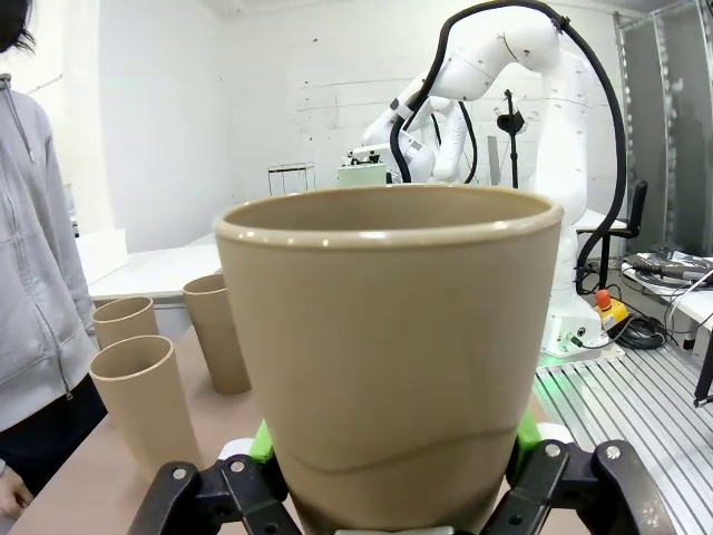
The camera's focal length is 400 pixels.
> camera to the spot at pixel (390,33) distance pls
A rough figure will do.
3.15 m
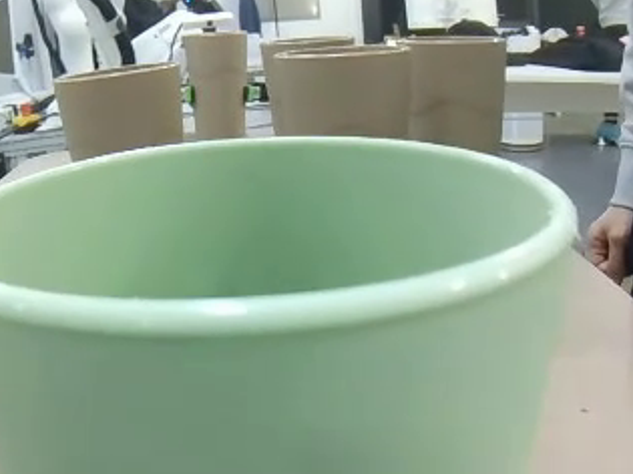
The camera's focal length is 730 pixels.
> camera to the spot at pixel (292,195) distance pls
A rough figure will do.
0.13 m
